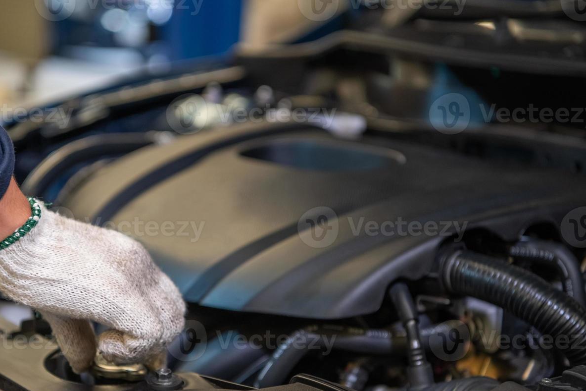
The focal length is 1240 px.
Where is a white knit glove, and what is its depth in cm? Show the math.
Location: (91, 291)
Edges: (8, 247), (175, 336)
Apparent size = sqrt((175 - 8)**2 + (336 - 247)**2) = 189 px
Real size ~ 13.6 cm
Depth = focal length * real size / apparent size = 1240 * 13.6 / 189 = 89.2 cm
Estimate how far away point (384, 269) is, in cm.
96.9
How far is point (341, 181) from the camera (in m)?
1.136
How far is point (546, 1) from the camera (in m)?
1.298
